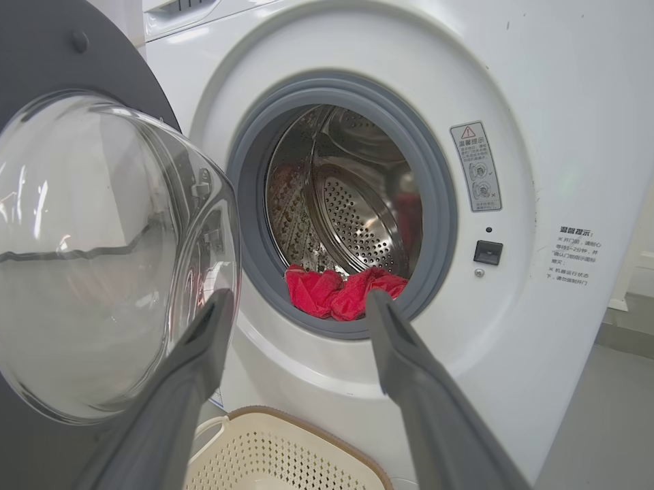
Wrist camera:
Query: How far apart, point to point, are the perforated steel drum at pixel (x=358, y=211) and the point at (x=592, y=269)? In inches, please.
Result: 21.8
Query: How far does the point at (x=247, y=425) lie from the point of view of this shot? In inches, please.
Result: 21.1
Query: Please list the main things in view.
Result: Washing machine, open door, red cloth, basket, gripper fingers
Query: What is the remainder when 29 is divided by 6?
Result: The remainder is 5.
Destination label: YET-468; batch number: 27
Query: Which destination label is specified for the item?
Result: The specified destination label is YET-468.
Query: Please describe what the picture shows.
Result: A two-fingered gripper is positioned in front of an open white front-loading washing machine with red fabric at its opening and a cream basket below.
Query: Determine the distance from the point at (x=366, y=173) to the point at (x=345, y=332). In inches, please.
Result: 16.7
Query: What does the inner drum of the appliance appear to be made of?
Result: Shiny perforated metal
